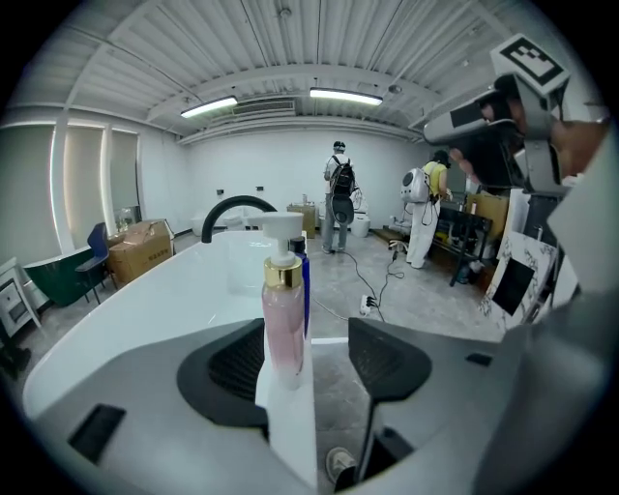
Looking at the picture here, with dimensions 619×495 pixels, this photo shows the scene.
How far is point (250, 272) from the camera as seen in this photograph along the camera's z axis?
1140 millimetres

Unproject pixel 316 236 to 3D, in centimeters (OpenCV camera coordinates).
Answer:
(14.4, -19.3, 332.3)

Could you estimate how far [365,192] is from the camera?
11.535 ft

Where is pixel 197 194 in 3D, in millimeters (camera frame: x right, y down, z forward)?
(-3229, -1436, 3450)

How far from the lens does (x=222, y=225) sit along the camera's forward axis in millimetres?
3778

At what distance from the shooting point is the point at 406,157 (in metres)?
3.143

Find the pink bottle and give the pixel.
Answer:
[283,324]

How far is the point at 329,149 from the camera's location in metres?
3.169

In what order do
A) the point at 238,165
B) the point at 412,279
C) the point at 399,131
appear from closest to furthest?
the point at 412,279
the point at 399,131
the point at 238,165

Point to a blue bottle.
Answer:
[303, 276]

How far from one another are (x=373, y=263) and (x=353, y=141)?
3.011 meters

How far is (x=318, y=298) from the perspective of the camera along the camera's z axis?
1.313 m

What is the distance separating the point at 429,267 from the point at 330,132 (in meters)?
3.552

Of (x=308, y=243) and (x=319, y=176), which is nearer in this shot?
(x=308, y=243)

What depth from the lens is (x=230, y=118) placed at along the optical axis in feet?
8.202

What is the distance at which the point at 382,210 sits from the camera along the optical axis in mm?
3665

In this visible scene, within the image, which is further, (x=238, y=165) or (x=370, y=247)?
(x=238, y=165)

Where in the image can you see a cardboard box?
(141, 250)

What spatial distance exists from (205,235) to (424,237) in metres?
2.312

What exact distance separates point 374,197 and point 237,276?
366.6 cm
